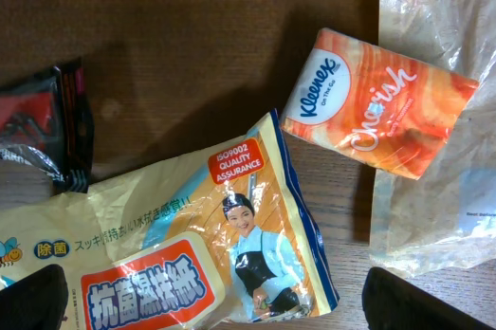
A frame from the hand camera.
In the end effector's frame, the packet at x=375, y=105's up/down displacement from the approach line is 3.8 centimetres up.
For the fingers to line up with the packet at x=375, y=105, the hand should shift 7.7 centimetres right.
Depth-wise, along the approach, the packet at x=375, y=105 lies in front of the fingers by 7.6 centimetres.
